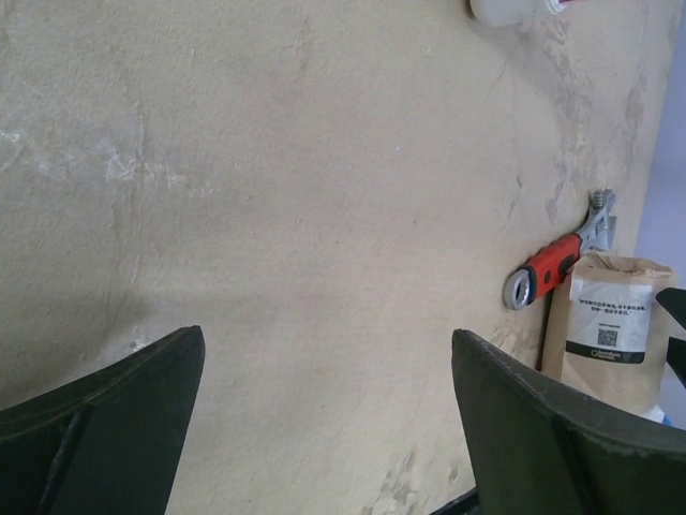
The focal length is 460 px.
**Question:** Is the spot at (143, 313) nearer to the camera than the spot at (55, 268), or the other way round?
a: the spot at (143, 313) b: the spot at (55, 268)
**Answer:** b

**Question:** Give me the depth of the spot at (328, 433).
a: 9.5 inches b: 4.9 inches
**Answer:** a

**Question:** What is the distance between the camera and the spot at (492, 132)?
a: 6.6 inches b: 3.6 inches c: 12.3 inches
**Answer:** c

**Question:** Does the spot at (99, 291) lie farther from the camera than the spot at (629, 423)?
a: Yes b: No
**Answer:** a

**Question:** Tell me the distance from the camera to the spot at (366, 341).
a: 9.9 inches b: 5.4 inches
**Answer:** a

**Question:** Straight-line distance, the spot at (55, 268) to the spot at (366, 341)?
a: 12.8 inches b: 56.2 inches c: 26.8 inches d: 6.1 inches
**Answer:** d

